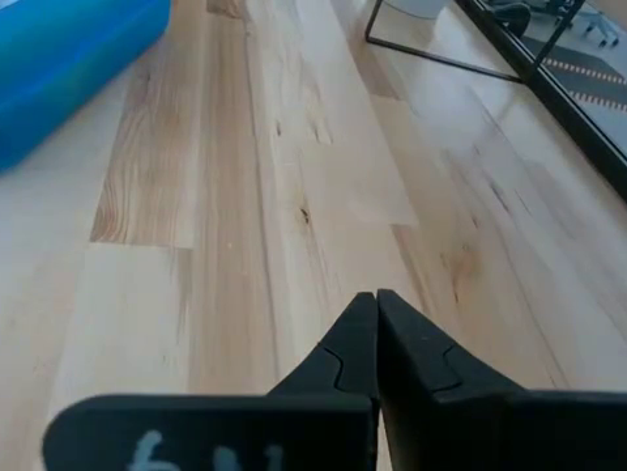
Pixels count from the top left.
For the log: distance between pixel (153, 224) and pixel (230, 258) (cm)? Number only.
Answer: 4.0
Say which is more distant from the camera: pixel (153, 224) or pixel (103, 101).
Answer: pixel (103, 101)
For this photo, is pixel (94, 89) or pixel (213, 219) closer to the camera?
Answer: pixel (213, 219)
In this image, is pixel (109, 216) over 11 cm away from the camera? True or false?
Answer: True.
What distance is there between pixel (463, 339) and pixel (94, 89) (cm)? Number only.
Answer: 24.9
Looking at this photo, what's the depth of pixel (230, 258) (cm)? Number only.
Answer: 20.2
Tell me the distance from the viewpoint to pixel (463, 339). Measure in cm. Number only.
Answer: 21.0
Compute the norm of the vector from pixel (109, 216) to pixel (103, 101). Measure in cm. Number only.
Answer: 9.1
